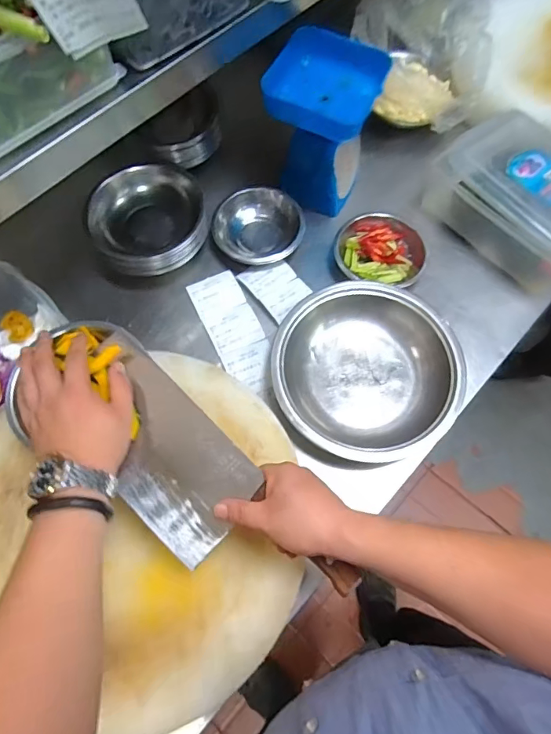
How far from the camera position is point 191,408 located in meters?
0.472

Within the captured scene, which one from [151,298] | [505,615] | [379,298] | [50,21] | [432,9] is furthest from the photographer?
[432,9]

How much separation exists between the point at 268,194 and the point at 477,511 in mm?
1076

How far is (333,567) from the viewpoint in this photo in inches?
16.77

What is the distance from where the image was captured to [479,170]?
0.681 meters

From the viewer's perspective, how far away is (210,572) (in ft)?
1.570

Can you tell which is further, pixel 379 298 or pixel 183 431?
pixel 379 298

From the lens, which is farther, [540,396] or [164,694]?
[540,396]

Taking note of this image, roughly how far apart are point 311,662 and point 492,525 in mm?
630

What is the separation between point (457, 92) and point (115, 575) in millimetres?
961

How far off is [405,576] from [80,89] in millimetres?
558

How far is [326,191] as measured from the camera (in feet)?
2.463

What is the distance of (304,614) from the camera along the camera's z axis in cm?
122.5

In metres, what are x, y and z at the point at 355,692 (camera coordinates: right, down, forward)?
(0.060, 0.244, 0.336)

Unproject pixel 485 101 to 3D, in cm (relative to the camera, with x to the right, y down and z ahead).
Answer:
(36.4, -46.0, 77.8)

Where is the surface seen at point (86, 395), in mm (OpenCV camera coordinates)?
(-183, 28, 436)

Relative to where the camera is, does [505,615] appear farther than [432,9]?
No

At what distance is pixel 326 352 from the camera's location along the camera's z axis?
2.219ft

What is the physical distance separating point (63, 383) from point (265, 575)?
0.957ft

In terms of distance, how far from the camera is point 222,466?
0.460m

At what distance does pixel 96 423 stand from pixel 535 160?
73.3cm

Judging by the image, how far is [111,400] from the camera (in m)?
0.451

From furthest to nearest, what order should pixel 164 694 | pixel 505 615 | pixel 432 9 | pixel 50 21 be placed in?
pixel 432 9
pixel 164 694
pixel 50 21
pixel 505 615
